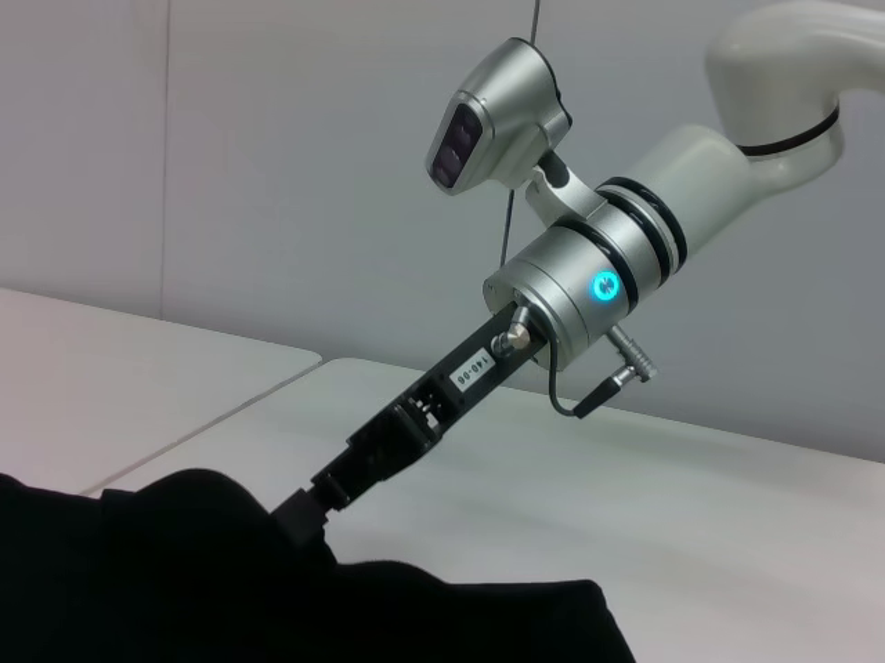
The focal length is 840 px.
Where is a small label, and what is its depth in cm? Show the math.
Location: (480, 362)
Edge pixels: (455, 385), (489, 355)
Apparent span = sqrt((489 - 455)**2 + (385 - 355)**2) = 45 px
Physical span ~ 2.4 cm
Distance = focal length * physical span / apparent span = 840 * 2.4 / 45 = 44.8 cm
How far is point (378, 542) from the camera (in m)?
0.508
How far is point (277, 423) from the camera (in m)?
0.677
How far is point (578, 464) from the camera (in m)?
0.663
